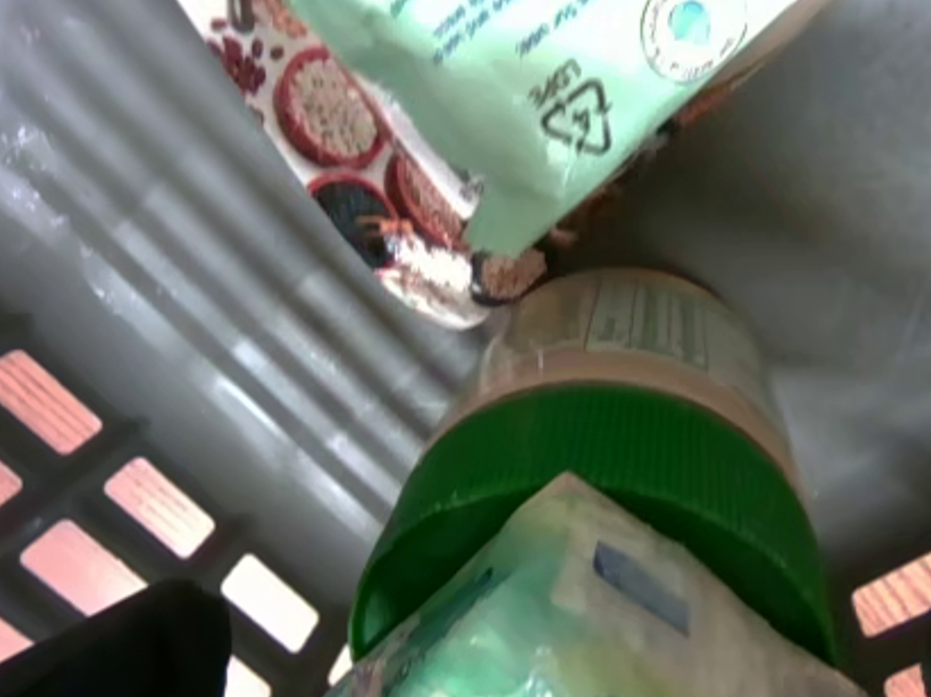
**What's the distance to the packet seen at <582, 657> from the camera position?
A. 16 mm
B. 32 mm
C. 65 mm**
C

